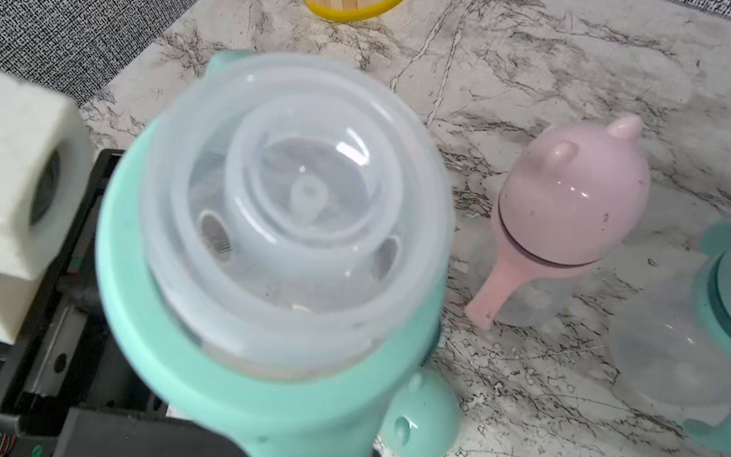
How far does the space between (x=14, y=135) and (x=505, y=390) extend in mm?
354

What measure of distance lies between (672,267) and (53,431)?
0.445m

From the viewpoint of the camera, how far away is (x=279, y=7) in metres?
0.583

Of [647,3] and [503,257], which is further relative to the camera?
[647,3]

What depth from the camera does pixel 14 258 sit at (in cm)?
7.8

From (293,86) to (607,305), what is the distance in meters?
0.374

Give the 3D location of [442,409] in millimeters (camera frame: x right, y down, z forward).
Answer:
(54, 123, 297)

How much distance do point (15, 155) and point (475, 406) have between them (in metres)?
0.342

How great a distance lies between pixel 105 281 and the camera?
0.058m

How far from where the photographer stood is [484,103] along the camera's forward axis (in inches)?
18.61

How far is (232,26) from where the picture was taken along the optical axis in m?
0.578

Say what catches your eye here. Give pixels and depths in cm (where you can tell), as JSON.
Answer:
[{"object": "clear nipple", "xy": [299, 208]}, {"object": "loose mint eared dome cap", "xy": [418, 421], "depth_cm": 28.9}, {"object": "pink-capped bottle", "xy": [577, 195], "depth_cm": 21.0}]

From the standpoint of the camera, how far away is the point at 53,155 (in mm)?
80

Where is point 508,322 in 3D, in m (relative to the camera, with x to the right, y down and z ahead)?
(0.121, 0.076, 0.361)

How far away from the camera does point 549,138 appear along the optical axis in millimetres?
218

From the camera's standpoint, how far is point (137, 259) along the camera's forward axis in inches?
2.34

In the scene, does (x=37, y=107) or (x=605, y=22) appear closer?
(x=37, y=107)

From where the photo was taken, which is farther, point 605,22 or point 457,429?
point 605,22
